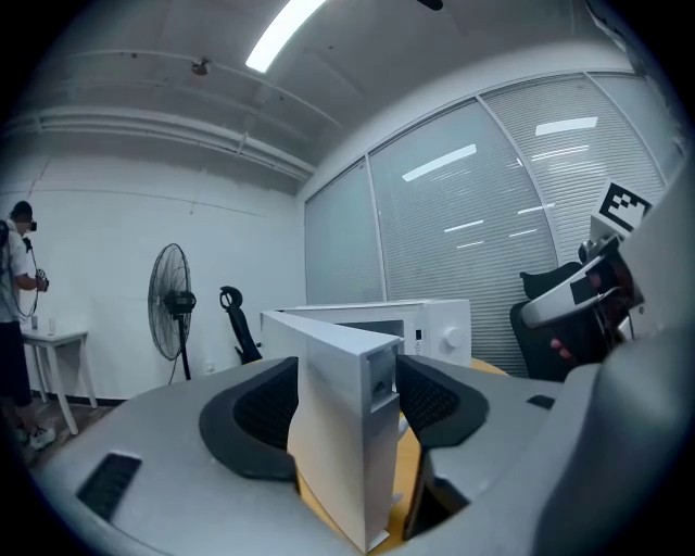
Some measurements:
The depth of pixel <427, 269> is 1.01 metres.
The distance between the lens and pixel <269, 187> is 2.05 metres.
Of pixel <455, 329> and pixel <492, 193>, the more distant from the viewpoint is pixel <492, 193>.
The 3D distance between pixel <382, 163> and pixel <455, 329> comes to 1.50 metres.
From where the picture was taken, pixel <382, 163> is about 1.28 metres away.
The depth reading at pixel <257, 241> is 1.83 metres.
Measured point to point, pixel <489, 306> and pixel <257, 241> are 2.25 metres apart.
